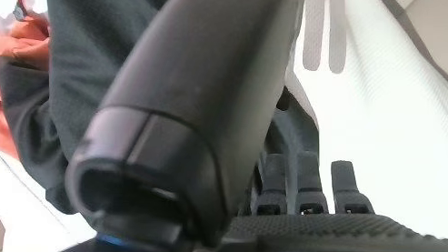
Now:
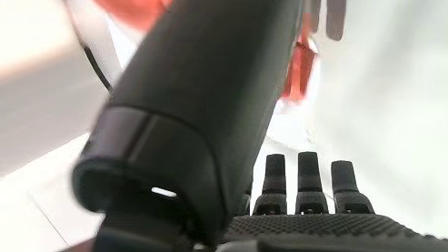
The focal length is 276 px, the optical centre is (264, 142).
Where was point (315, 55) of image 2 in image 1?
hidden
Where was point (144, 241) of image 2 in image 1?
on the gripper
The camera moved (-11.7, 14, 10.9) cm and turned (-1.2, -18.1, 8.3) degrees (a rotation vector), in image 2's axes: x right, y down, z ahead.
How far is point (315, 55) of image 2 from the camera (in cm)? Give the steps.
In image 1: hidden, so can't triangulate
Depth ≈ 34.6 cm
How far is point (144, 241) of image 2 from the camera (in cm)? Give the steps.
In image 1: it moves with the camera, so can't triangulate
Depth ≈ 5.3 cm
